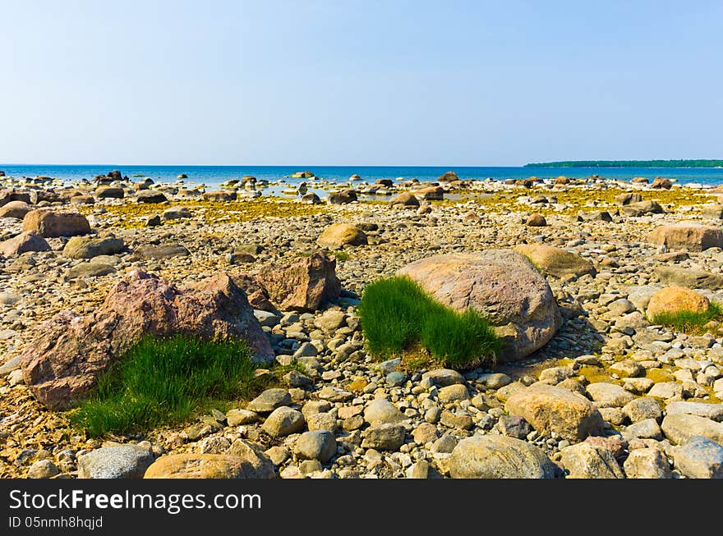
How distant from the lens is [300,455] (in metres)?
3.82

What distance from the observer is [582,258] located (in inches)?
372

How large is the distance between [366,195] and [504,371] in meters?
27.4

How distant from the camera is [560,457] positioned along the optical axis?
3.75m

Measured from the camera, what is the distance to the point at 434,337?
17.9ft

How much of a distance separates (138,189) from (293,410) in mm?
38221

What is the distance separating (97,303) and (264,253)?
418 centimetres

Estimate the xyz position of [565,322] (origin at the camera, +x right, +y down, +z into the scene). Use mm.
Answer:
(2730, 725, 6824)

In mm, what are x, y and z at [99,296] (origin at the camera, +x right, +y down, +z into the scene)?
(-4174, 459, 8141)

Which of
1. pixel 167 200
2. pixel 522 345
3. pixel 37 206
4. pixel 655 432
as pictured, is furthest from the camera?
pixel 167 200

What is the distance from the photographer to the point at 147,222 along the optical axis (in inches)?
669

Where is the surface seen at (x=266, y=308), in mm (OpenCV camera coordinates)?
(-1326, 563, 7133)

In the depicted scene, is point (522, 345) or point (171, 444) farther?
point (522, 345)

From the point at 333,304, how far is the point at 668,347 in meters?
4.27

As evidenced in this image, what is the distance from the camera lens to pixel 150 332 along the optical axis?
504 centimetres

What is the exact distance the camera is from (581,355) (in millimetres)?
5852

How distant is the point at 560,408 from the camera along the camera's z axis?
4109 millimetres

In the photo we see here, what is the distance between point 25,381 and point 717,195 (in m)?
32.7

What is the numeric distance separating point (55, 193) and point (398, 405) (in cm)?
3204

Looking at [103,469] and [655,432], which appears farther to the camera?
[655,432]

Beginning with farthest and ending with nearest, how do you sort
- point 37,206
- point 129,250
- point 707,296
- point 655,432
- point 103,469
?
point 37,206 → point 129,250 → point 707,296 → point 655,432 → point 103,469

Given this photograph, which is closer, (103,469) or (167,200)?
(103,469)

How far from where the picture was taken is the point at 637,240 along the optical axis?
13.0 metres
